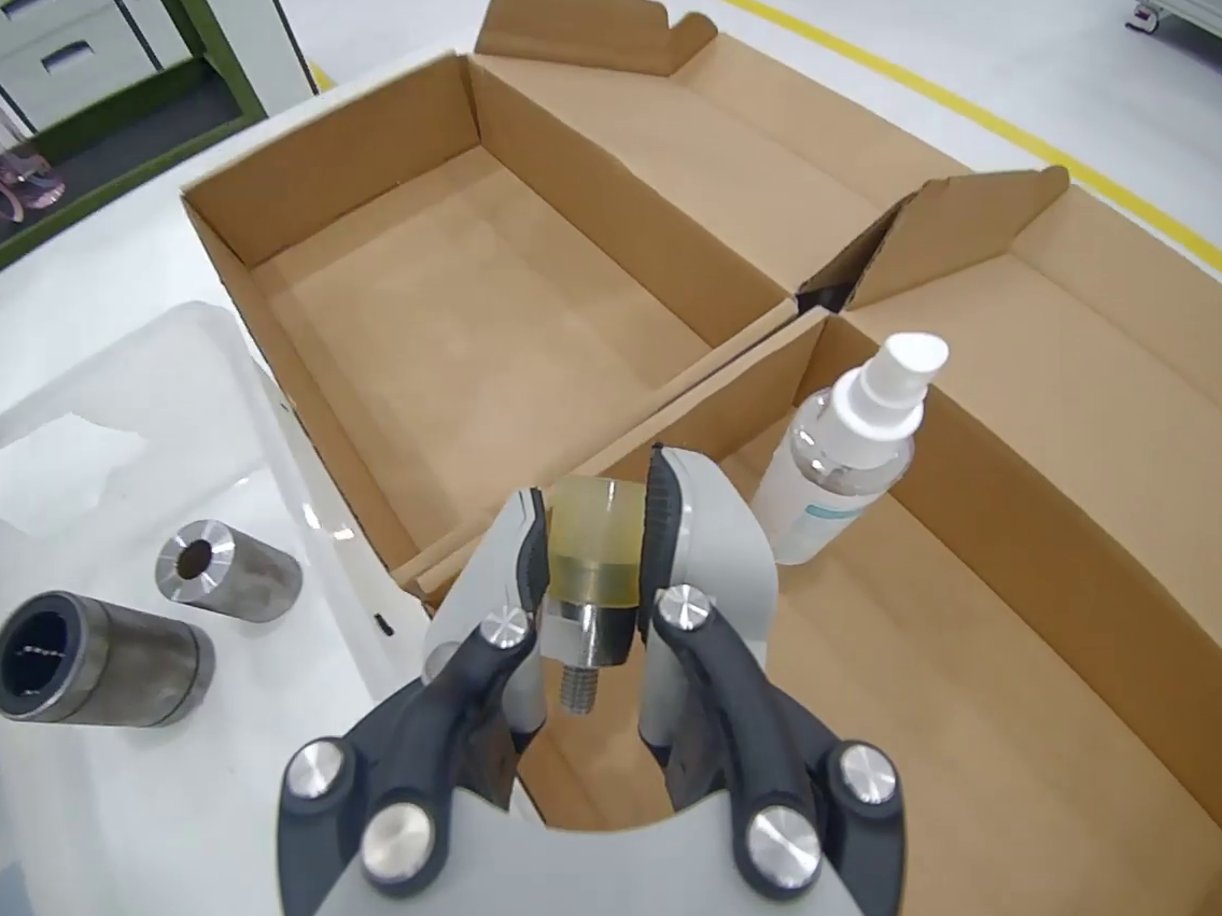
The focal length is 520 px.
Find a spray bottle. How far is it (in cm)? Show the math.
Position in the image: (845, 463)
Edges: (808, 396), (892, 486)
Size in pixels = √((892 − 808)² + (486 − 396)²) = 123 px
True size ≈ 4.0 cm
Depth = focal length × true size / size in pixels = 520 × 4.0 / 123 = 16.9 cm
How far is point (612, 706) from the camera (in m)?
0.229
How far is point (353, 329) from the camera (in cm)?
33.3
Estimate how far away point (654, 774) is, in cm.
21.6
